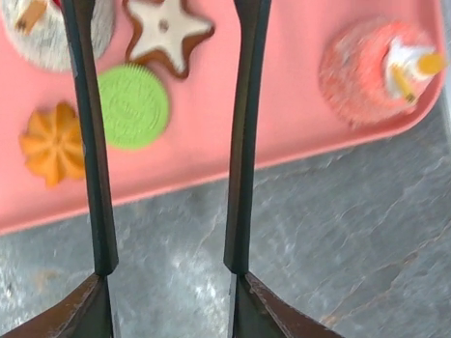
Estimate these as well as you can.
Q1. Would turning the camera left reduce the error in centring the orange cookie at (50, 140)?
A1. yes

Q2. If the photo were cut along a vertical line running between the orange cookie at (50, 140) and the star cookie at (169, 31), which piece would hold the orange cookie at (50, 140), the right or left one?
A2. left

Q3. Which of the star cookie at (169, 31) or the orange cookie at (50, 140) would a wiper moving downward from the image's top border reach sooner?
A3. the star cookie

